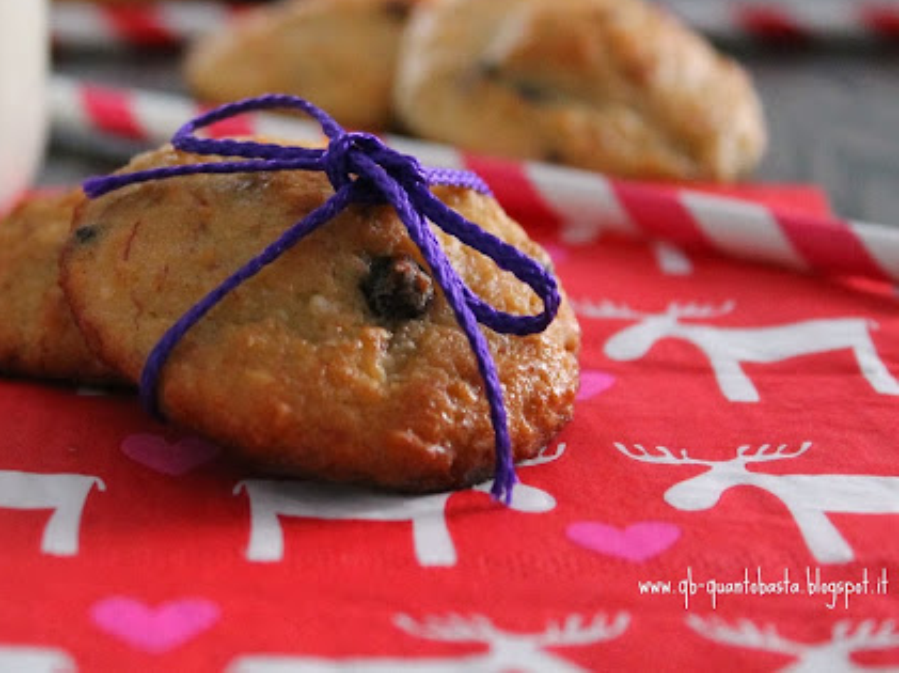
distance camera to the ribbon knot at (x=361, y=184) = 31 cm
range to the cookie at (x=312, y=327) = 30 cm
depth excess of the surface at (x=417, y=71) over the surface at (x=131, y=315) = 15 cm
